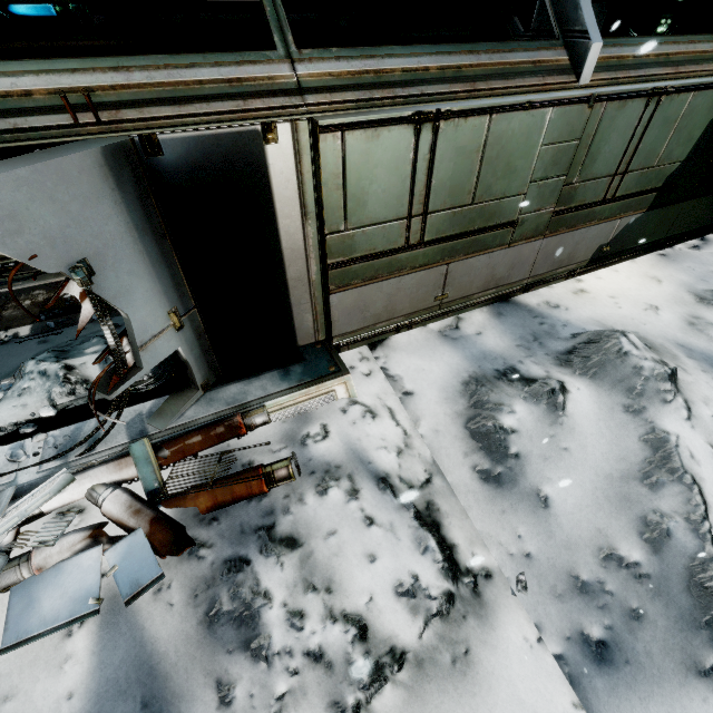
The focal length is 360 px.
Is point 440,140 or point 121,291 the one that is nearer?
point 121,291

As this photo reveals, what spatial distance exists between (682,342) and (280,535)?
20.7 feet

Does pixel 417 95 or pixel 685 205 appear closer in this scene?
pixel 417 95

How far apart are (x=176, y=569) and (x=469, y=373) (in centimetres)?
404

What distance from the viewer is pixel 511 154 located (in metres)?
4.34

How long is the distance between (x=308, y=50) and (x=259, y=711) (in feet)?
18.0

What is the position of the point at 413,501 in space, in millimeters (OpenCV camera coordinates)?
(601, 1522, 3732)

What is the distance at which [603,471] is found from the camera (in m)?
3.99

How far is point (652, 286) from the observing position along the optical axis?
6543mm

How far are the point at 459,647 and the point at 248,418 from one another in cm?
298

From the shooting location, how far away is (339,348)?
17.0 ft

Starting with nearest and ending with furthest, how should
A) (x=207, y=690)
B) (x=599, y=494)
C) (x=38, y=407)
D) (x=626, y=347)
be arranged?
(x=207, y=690)
(x=599, y=494)
(x=38, y=407)
(x=626, y=347)

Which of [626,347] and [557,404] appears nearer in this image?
[557,404]

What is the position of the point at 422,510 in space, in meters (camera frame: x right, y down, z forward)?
(0.69, 1.61, 3.71)

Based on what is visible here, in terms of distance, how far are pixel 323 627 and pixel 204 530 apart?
4.94ft

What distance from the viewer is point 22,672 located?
2854 mm

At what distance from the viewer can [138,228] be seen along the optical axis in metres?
3.05

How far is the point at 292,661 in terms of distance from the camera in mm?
2562

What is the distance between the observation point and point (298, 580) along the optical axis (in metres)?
2.89

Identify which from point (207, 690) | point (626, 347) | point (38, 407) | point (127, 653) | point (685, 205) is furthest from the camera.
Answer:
point (685, 205)

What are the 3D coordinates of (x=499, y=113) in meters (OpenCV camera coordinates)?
(1.58, -2.68, 3.93)

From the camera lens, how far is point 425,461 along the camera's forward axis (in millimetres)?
4312

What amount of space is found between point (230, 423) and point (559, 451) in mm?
3813
